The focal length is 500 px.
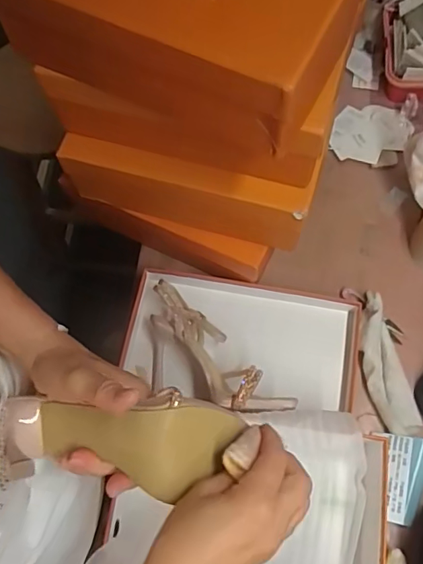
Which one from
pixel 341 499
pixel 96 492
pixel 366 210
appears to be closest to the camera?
pixel 96 492

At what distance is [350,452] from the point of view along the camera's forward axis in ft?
1.730

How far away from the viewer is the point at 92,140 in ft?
1.898

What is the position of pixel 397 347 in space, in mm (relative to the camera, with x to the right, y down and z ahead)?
(250, 88, 659)

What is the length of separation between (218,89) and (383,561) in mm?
490

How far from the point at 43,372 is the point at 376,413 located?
426mm

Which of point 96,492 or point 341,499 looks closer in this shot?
point 96,492

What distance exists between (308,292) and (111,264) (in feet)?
2.748

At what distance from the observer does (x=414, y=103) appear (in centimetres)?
78.0

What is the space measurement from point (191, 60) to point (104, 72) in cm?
11.0

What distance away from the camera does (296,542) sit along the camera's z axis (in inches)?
20.31

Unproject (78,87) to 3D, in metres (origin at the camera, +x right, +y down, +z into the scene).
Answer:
(-0.128, -0.188, 0.504)

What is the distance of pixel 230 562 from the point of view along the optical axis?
29.9cm

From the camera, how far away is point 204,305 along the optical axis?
0.694m

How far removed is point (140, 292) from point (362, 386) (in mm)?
319

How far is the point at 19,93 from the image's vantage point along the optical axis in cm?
88.3

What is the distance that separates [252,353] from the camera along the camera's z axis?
2.218 feet

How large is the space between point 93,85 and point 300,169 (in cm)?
22.0

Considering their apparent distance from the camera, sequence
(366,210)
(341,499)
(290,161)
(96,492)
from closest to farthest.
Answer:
(96,492) → (290,161) → (341,499) → (366,210)

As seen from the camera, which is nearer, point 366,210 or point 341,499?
point 341,499

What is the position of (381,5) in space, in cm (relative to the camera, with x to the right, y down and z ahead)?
(28.1, -45.4, 84.5)

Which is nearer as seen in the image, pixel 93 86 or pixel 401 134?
pixel 93 86

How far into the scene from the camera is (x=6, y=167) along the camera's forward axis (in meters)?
1.577
